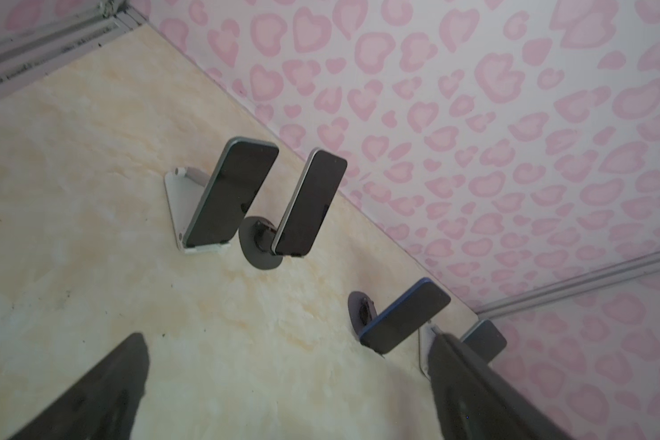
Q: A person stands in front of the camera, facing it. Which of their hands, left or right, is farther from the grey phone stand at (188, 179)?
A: left
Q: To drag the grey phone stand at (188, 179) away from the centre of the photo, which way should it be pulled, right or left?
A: left
